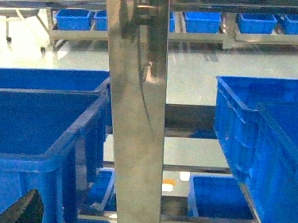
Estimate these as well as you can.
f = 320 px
the central post @ (138, 130) lateral displacement: Left 0.6 inches
the central post @ (138, 130) distance along gripper axis: 4.6 inches
